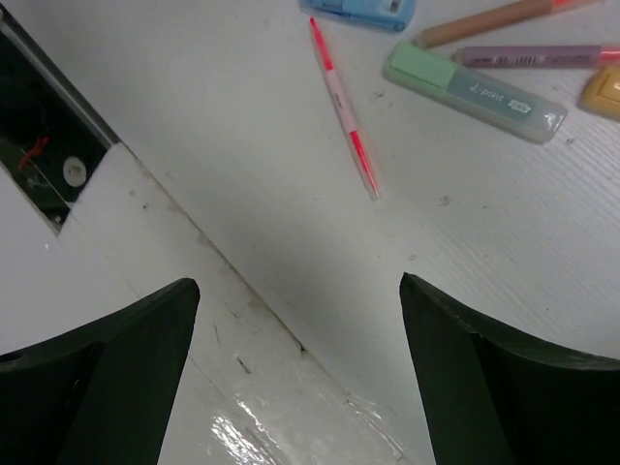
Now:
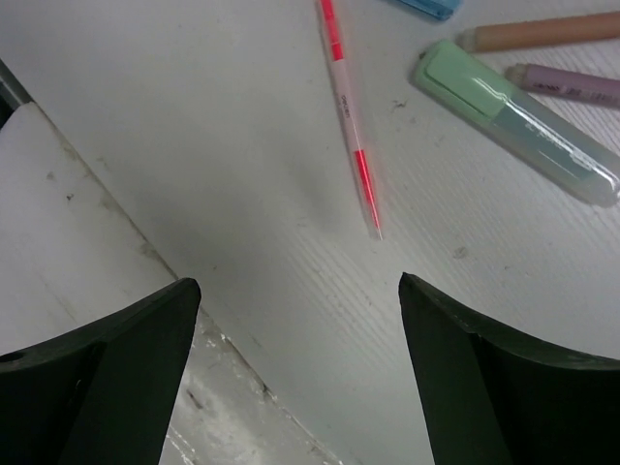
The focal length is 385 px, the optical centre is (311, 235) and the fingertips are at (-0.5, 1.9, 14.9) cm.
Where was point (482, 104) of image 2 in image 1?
[436, 79]
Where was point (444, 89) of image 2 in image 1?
[406, 75]
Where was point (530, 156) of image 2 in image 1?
[481, 113]
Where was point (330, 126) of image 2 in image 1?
[329, 118]
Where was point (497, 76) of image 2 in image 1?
[443, 59]
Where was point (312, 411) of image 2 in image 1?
[343, 364]
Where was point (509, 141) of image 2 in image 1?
[462, 104]
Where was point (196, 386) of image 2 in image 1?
[244, 353]
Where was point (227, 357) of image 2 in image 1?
[268, 323]
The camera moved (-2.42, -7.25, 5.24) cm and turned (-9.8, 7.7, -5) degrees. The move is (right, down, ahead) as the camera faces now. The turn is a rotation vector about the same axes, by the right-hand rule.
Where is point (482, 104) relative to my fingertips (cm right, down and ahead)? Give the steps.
In image 1: (436, 79)
Lens distortion: small
With the camera's turn undone = (436, 79) rotated by (9.8, -7.7, 5) degrees = (405, 14)
Disparity in y = 14 - 104 = -90 px
Pixels from centre = 14 - 235 = -221 px
Depth = (focal length · move down - pixels from centre · move ahead) / disparity = (385 · (-7.25) - (-221) · 5.24) / (-90) = (-2791.25 - (-1158.04)) / (-90) = -1633.21 / (-90) = 18.1 cm
Right of the camera ≈ 8.2 cm
Down from the camera ≈ -6.2 cm
From the fingertips = (right, down, depth) - fingertips = (8.2, -6.2, 18.1) - (-0.5, 1.9, 14.9) = (8.7, -8.1, 3.2) cm
Would closing now pinch that exact spot? no
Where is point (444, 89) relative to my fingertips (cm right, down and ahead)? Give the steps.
In image 1: (406, 75)
Lens distortion: small
With the camera's turn undone = (406, 75) rotated by (9.8, -7.7, 5) degrees = (376, 4)
Disparity in y = 4 - 89 = -85 px
Pixels from centre = 4 - 235 = -231 px
Depth = (focal length · move down - pixels from centre · move ahead) / disparity = (385 · (-7.25) - (-231) · 5.24) / (-85) = (-2791.25 - (-1210.44)) / (-85) = -1580.81 / (-85) = 18.6 cm
Right of the camera = (x - centre x) · depth / focal length = (444 - 311) · 18.6 / 385 = 6.4 cm
Down from the camera = (y - centre y) · depth / focal length = (89 - 235) · 18.6 / 385 = -7.1 cm
From the fingertips = (right, down, depth) - fingertips = (6.4, -7.1, 18.6) - (-0.5, 1.9, 14.9) = (6.9, -9.0, 3.7) cm
Would closing now pinch that exact spot? no
